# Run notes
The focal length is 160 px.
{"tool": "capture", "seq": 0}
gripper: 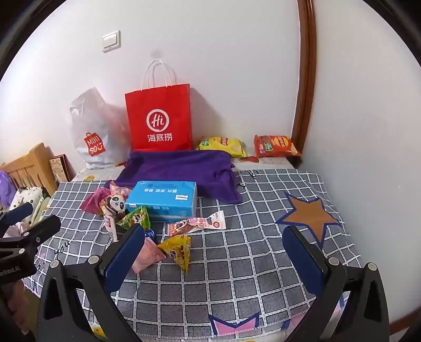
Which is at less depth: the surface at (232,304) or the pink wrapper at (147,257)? the surface at (232,304)
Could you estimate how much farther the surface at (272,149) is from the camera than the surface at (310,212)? 10.1in
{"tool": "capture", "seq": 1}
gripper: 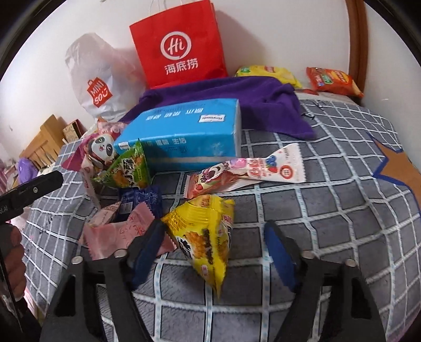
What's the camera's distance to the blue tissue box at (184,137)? 6.1in
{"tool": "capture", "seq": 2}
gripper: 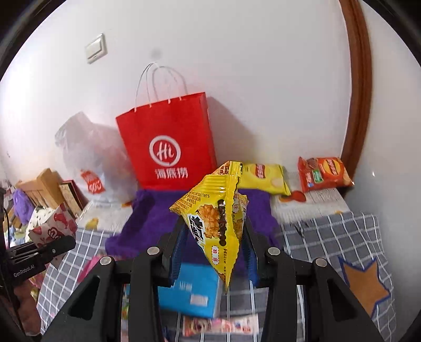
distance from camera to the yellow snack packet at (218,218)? 3.2in
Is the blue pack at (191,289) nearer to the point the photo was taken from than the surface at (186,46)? yes
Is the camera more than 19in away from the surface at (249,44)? no
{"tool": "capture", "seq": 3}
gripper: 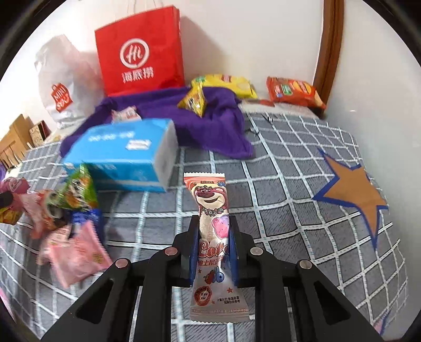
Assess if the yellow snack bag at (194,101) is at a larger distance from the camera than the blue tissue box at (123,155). yes
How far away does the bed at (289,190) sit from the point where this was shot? 7.4in
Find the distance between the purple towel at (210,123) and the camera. 8.8in
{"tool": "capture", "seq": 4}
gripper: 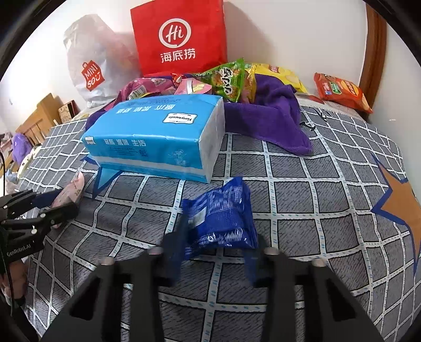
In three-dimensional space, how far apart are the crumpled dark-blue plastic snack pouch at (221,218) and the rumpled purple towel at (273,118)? 5.5in
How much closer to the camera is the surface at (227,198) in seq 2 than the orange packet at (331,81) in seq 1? 9.3in
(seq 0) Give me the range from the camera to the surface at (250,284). 9.1in
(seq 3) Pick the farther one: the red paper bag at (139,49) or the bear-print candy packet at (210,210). the red paper bag
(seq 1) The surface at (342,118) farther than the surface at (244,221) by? 3.4in
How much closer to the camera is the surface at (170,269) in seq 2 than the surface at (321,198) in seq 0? 14.0in
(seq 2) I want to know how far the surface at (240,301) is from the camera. 8.7in
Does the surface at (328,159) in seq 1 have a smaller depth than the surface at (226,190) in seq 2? no
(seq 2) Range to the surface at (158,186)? 17.9in
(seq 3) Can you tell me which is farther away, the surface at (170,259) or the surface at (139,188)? the surface at (139,188)
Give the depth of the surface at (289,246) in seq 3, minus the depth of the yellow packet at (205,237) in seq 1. 2.1in
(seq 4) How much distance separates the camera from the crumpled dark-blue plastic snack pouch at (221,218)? 3.8in
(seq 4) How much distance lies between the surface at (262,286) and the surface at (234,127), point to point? 7.1in
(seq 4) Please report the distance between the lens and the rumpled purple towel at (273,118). 6.8in
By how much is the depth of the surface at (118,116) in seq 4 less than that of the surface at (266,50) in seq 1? 8.7in
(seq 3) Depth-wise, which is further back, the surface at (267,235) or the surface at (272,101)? the surface at (272,101)
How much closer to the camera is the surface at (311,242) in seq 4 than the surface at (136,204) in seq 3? 2.7in
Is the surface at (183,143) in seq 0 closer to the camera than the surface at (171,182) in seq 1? no
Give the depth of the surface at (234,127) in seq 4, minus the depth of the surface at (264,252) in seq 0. -3.0in
